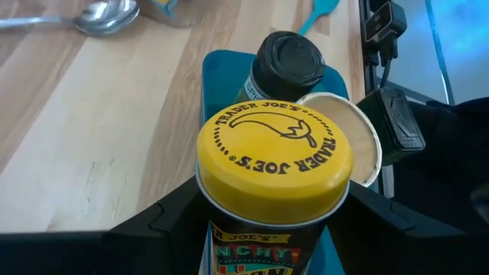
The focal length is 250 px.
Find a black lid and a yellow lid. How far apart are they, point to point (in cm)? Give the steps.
Black lid: at (289, 66), depth ≈ 15.3 cm
Yellow lid: at (273, 150), depth ≈ 6.9 cm
Gap across the image ≈ 5.2 cm
Depth gap = 15.3 − 6.9 = 8.4 cm
Distance = √(gap across the image² + depth gap²) = √(5.2² + 8.4²) = 9.9 cm
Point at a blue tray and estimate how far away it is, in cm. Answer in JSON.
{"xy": [226, 65], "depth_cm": 20.7}
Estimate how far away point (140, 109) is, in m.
0.225
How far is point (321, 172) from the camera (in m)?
0.064
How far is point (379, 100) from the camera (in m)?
0.209
